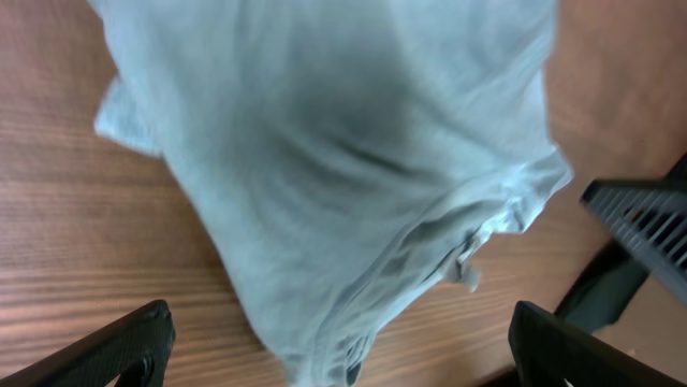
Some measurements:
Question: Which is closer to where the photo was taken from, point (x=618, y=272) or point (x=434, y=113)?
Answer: point (x=434, y=113)

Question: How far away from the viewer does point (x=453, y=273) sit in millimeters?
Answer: 242 millimetres

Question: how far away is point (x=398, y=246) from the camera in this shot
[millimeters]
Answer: 199 millimetres

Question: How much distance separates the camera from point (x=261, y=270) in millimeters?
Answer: 163 millimetres

